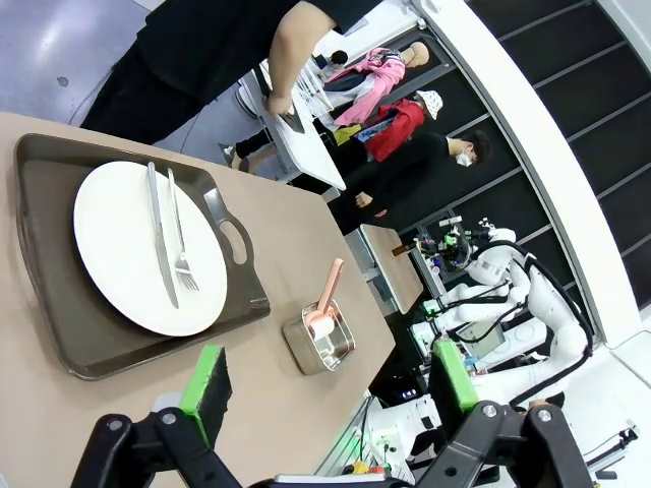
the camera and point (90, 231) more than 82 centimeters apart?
Nope

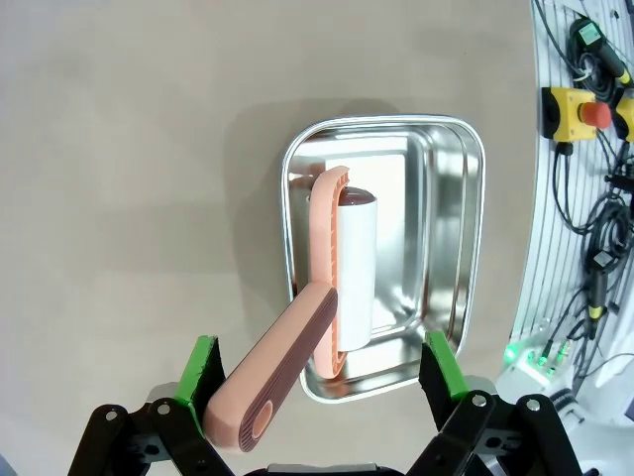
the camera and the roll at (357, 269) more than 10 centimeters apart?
Yep

